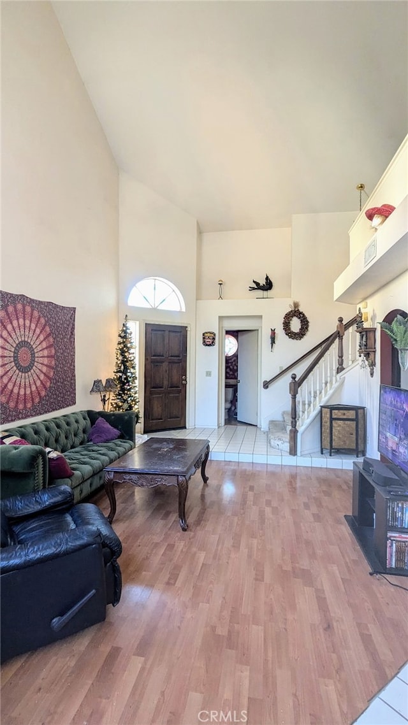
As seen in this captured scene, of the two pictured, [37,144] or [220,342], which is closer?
[37,144]

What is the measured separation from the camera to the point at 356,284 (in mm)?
4070

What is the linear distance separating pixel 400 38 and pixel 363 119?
96cm

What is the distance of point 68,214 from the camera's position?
4.47 meters

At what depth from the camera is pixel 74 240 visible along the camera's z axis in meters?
4.64

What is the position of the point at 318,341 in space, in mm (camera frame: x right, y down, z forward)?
(2246, -407, 6406)

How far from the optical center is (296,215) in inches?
256

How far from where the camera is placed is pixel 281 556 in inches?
98.8

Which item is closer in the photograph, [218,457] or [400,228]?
[400,228]

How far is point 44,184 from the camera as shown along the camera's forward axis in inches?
156

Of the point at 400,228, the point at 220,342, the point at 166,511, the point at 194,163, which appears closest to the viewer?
the point at 400,228

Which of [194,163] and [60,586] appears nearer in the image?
[60,586]

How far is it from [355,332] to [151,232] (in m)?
4.20

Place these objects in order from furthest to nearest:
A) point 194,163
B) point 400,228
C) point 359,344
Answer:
point 194,163 → point 359,344 → point 400,228

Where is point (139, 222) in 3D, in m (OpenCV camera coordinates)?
(-1.24, -2.69, 6.27)

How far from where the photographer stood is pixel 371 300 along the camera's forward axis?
4539mm

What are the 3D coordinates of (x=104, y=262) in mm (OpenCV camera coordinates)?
(-1692, -1692, 5535)

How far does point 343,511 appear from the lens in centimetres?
328

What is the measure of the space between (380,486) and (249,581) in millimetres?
1211

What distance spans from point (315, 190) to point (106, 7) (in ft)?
12.9

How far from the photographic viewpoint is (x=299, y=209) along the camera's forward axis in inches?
252

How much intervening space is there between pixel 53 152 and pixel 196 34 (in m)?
2.24

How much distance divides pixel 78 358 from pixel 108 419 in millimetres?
982
